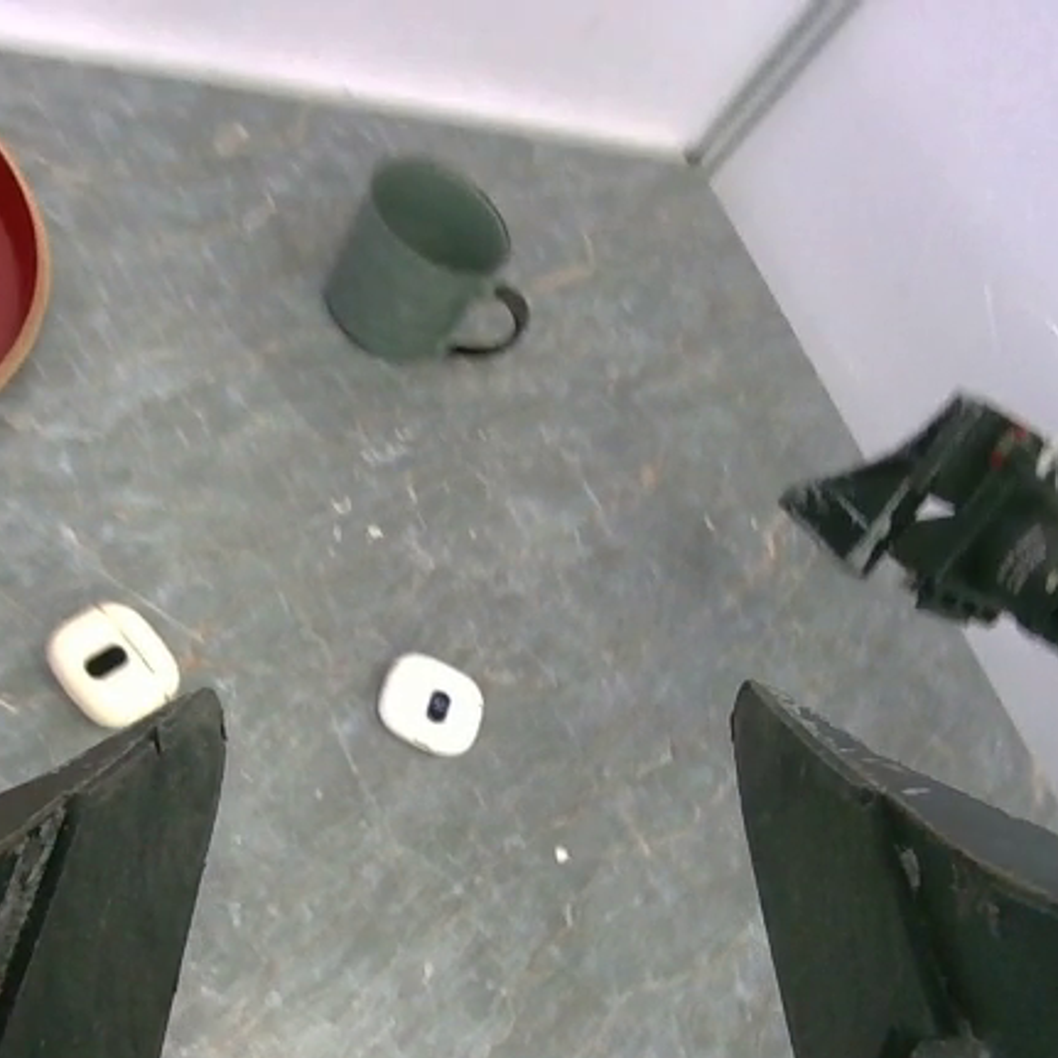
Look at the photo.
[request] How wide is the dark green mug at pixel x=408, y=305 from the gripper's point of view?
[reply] 115 mm
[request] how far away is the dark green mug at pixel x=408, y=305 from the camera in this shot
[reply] 564 mm
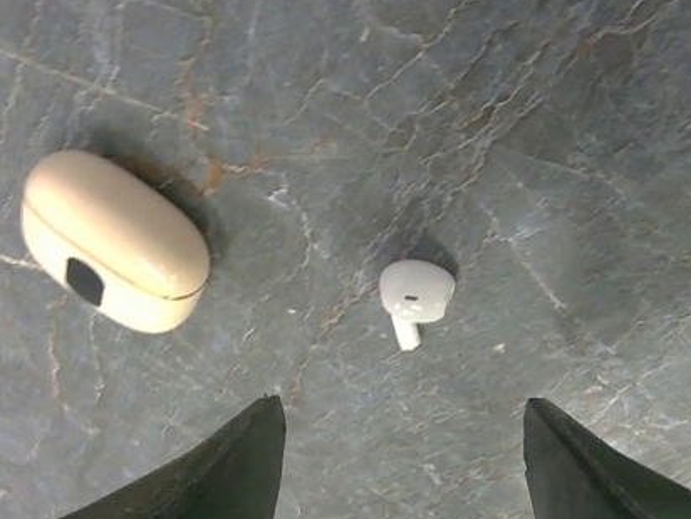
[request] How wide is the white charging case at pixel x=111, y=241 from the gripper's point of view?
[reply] 52 mm
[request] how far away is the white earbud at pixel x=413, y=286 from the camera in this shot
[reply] 154 mm
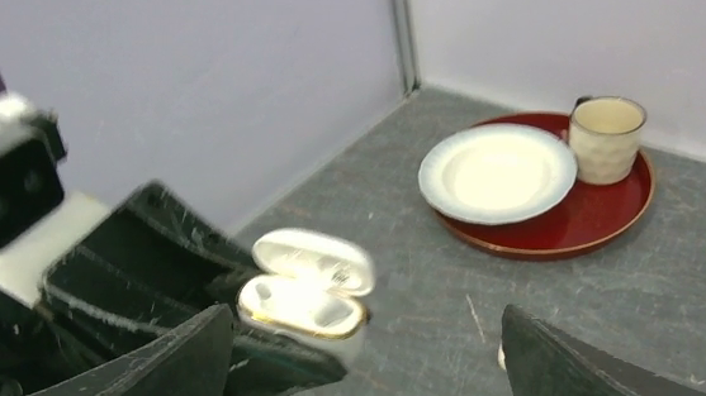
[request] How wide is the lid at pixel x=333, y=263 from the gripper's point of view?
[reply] 21 mm
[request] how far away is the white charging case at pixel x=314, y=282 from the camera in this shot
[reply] 208 mm
